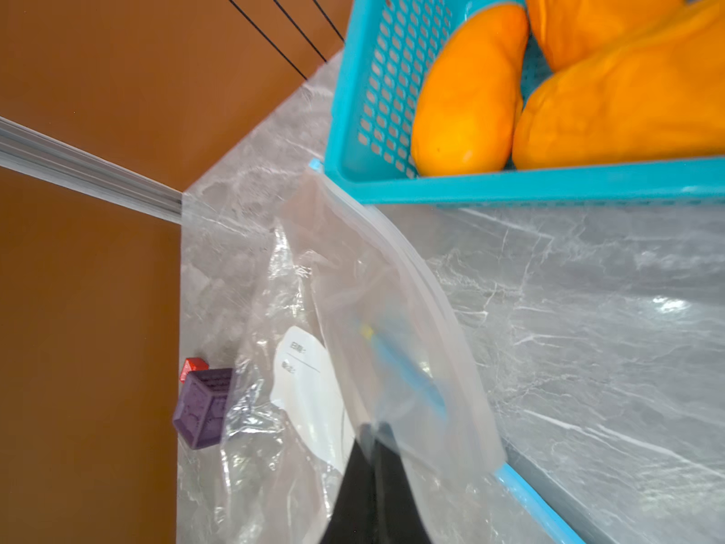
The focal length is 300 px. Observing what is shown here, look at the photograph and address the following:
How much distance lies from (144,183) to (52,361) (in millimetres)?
286

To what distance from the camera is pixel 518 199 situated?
0.428ft

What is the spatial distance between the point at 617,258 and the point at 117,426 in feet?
1.86

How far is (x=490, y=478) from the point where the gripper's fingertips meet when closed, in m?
0.16

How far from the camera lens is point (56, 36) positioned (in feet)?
1.13

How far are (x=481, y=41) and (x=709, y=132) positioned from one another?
0.15 m

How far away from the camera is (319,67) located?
0.43m

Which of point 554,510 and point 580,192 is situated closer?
point 580,192

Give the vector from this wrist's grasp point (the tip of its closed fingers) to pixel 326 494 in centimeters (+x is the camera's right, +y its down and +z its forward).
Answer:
(-3.6, 13.6, 18.0)

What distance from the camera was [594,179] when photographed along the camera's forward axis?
0.11 m

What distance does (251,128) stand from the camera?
1.616 feet

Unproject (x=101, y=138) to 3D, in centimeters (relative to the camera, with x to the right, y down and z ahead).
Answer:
(-38.0, -18.3, 46.0)

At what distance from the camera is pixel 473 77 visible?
20.0 centimetres

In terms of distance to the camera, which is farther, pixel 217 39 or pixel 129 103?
pixel 129 103

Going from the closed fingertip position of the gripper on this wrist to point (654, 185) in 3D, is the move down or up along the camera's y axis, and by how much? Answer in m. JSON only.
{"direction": "up", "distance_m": 0.078}

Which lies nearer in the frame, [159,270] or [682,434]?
[682,434]

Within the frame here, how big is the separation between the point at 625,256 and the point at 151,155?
0.62 meters

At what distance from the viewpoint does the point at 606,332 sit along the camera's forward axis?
186 millimetres

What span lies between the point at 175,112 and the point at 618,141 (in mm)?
521

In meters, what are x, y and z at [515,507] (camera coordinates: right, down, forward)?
(0.100, 0.143, 0.195)

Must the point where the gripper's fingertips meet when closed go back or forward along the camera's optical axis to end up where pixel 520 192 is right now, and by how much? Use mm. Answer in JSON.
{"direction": "forward", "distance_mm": 33}

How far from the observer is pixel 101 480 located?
38.4 cm

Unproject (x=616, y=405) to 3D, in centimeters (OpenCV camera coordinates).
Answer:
(15.3, 7.5, 17.8)

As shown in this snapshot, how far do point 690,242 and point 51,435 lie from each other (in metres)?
0.61

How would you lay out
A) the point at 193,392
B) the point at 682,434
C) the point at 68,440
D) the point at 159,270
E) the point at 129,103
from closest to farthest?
the point at 682,434 → the point at 193,392 → the point at 68,440 → the point at 129,103 → the point at 159,270

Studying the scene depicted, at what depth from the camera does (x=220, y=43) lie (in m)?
0.38

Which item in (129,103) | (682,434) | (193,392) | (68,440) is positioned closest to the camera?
(682,434)
